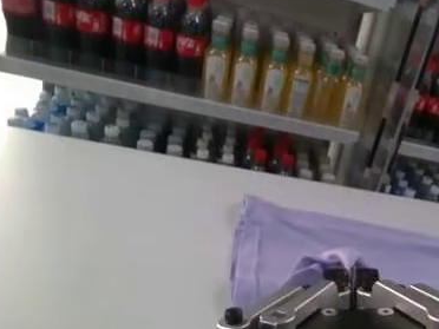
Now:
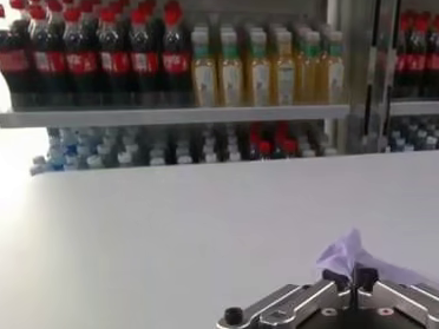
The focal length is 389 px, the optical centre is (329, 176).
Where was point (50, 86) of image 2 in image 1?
[51, 38]
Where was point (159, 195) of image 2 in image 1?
[114, 180]
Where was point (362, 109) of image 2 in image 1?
[371, 140]
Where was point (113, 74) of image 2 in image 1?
[121, 42]
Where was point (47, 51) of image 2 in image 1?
[57, 1]
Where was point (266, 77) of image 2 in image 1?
[279, 83]
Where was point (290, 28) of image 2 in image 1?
[316, 41]
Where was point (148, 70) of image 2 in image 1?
[158, 46]
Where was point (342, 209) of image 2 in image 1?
[320, 247]
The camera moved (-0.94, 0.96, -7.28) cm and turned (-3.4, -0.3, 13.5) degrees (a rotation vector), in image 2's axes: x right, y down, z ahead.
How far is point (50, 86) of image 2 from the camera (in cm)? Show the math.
In image 1: (51, 38)
Lens distortion: small
With the camera's turn undone = (51, 38) rotated by (3.4, 0.3, -13.5) degrees = (22, 82)
Shift in x = 22 - 50 = -28 px
Pixels from centre = 22 - 329 = -307 px
Depth = (focal length × move right - pixels from centre × move ahead) / shift = (389 × (-0.94) - (-307) × (-7.28)) / (-28) = (-365.66 - 2234.96) / (-28) = -2600.62 / (-28) = 92.9 cm
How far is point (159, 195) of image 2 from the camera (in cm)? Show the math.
In image 1: (114, 180)
Lens distortion: small
With the camera's turn undone = (114, 180) rotated by (3.4, 0.3, -13.5) degrees = (121, 207)
Shift in x = 121 - 159 = -38 px
Pixels from centre = 121 - 329 = -208 px
Depth = (focal length × move right - pixels from centre × move ahead) / shift = (389 × (-0.94) - (-208) × (-7.28)) / (-38) = (-365.66 - 1514.24) / (-38) = -1879.9 / (-38) = 49.5 cm
